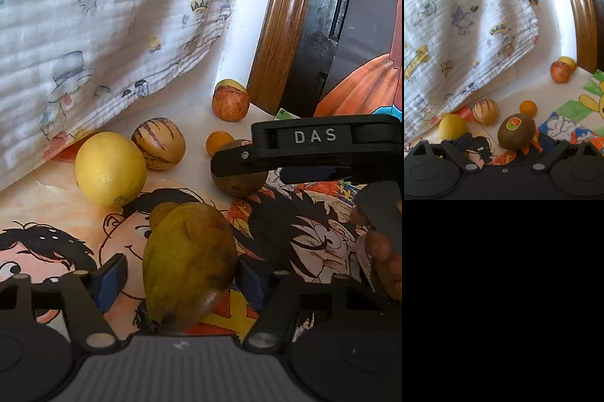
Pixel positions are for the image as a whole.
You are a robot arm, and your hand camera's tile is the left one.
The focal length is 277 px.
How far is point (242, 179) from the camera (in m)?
0.24
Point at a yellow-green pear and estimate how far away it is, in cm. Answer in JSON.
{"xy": [189, 266], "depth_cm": 11.8}
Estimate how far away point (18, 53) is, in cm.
10.7
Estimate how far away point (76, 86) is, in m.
0.16
